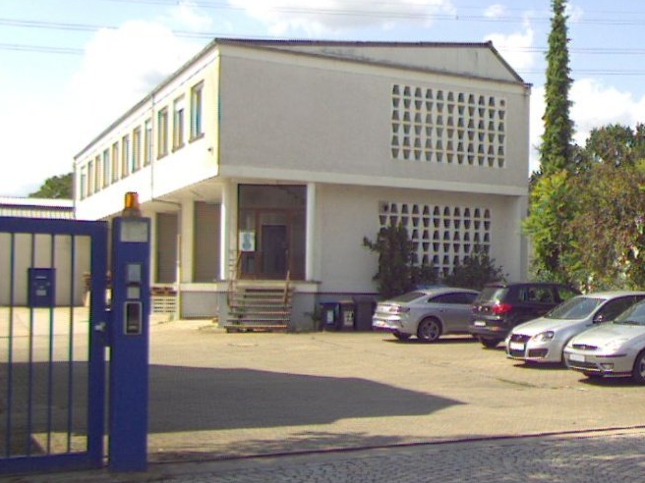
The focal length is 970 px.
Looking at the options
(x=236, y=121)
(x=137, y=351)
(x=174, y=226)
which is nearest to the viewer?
(x=137, y=351)

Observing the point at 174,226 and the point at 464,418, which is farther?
the point at 174,226

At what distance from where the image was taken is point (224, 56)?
30.5 meters

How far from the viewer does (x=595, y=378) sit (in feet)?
52.4

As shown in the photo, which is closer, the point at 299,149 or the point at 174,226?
the point at 299,149

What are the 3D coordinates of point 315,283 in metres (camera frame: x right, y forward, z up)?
(-0.18, 31.80, -1.32)

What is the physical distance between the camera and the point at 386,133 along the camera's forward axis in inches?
1273

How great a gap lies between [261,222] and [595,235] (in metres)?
14.6

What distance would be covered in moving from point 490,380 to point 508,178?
1895cm

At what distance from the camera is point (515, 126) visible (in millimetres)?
34148

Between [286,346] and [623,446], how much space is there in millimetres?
14234

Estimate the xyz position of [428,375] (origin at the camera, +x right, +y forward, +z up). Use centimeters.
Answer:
(184, 1658, -222)

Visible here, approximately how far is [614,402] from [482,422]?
2663mm

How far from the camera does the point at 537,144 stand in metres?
31.9

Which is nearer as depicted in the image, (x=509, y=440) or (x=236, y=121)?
(x=509, y=440)

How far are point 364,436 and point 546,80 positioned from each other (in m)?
24.4

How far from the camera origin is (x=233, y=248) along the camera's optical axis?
3262 cm

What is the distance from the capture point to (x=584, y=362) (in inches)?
629

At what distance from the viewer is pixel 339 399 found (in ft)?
42.7

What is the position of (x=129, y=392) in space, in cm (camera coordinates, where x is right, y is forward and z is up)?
(-149, 796, -115)

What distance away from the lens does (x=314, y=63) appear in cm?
3150

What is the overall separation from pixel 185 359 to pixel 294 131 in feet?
43.2

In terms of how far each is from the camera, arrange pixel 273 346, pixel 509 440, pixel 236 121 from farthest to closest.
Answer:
pixel 236 121
pixel 273 346
pixel 509 440
